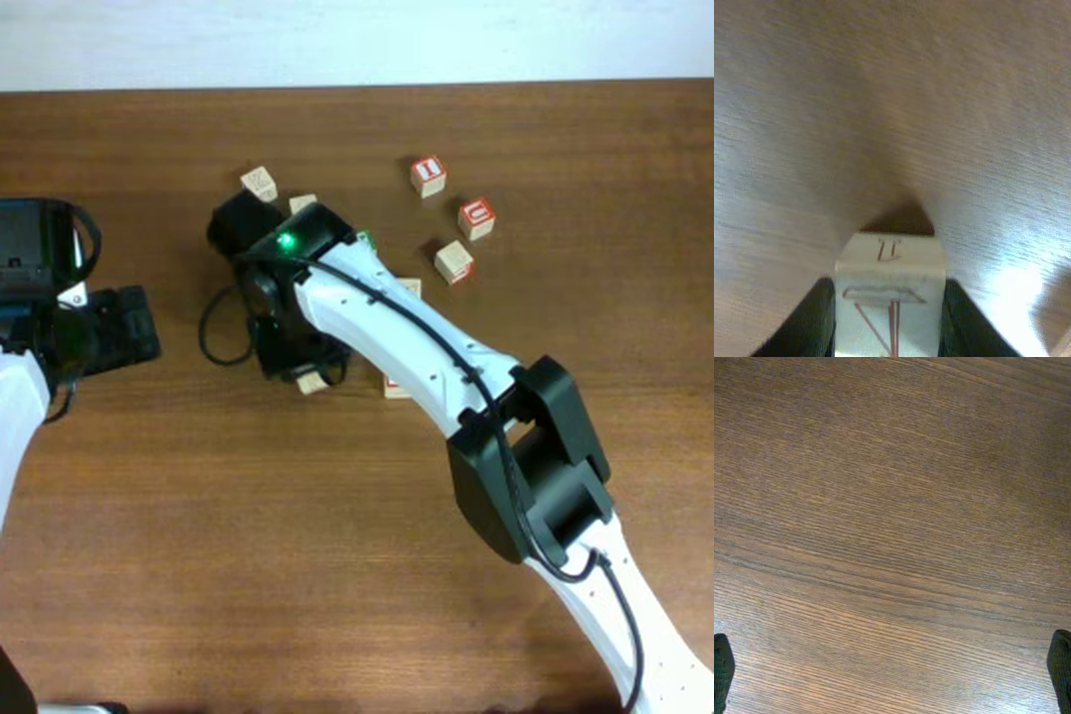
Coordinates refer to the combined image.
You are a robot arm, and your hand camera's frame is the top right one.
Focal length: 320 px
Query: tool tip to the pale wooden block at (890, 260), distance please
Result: 1.4 cm
